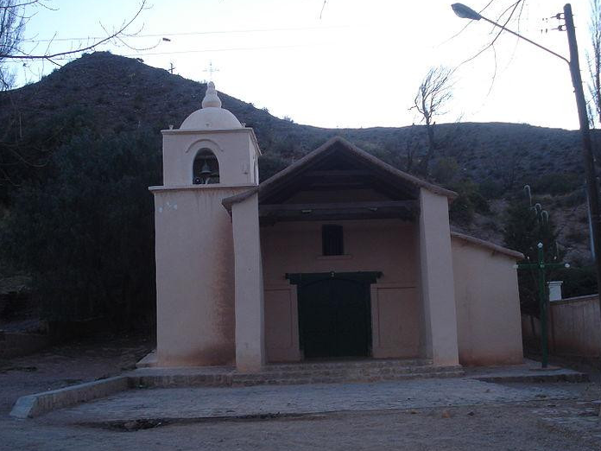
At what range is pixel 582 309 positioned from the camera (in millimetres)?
17295

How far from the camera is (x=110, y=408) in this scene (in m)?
10.9

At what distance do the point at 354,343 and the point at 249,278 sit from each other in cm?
425

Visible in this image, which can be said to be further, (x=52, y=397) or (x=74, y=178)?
(x=74, y=178)

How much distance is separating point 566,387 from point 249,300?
6880 mm

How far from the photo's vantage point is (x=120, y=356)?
72.7 ft

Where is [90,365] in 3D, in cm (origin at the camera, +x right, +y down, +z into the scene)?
(-616, 409, 2042)

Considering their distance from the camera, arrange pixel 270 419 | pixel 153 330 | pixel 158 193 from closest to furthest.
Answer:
pixel 270 419 < pixel 158 193 < pixel 153 330

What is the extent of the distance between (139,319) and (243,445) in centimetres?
1910

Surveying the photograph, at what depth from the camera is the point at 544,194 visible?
45.5 metres

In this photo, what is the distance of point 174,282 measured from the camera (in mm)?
17443

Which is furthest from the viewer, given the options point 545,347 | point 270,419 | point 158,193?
point 158,193

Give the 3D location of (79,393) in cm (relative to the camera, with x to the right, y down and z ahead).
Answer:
(-376, 287, 1188)

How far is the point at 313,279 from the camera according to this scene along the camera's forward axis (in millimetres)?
18651

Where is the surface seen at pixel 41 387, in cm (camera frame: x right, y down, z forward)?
(-537, 336, 1447)

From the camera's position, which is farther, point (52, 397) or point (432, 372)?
point (432, 372)

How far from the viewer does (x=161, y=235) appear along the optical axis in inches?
696

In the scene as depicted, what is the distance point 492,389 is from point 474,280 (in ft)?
18.1

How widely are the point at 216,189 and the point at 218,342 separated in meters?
3.89

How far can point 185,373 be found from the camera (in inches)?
598

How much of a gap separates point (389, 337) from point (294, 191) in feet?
15.3

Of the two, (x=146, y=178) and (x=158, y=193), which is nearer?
(x=158, y=193)

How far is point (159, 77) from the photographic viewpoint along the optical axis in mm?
58879
